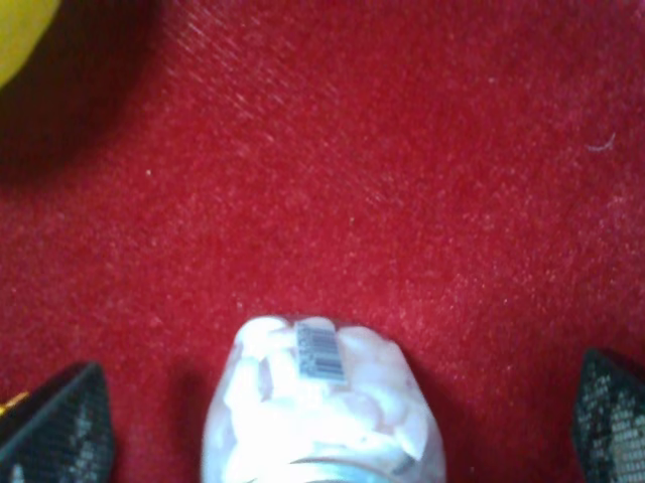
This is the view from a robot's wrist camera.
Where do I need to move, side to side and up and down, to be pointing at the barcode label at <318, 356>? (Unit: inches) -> 0.2 left, then 0.3 up
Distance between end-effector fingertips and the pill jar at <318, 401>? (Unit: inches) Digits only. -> 0.7
